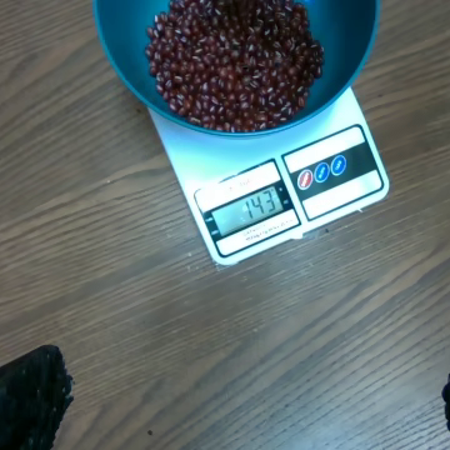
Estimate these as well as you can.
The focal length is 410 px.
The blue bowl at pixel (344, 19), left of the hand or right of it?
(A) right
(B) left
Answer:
A
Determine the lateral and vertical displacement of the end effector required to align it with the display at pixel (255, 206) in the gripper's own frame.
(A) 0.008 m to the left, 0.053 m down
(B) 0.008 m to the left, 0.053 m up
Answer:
A
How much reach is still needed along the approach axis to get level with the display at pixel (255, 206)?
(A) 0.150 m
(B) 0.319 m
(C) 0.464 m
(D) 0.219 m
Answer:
D
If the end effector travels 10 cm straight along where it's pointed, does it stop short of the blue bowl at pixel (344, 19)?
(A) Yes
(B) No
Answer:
A
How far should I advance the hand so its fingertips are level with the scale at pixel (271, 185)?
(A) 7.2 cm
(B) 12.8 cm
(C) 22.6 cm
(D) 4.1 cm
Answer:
C
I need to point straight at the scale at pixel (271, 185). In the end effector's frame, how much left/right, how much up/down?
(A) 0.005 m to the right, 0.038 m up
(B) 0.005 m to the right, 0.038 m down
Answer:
B
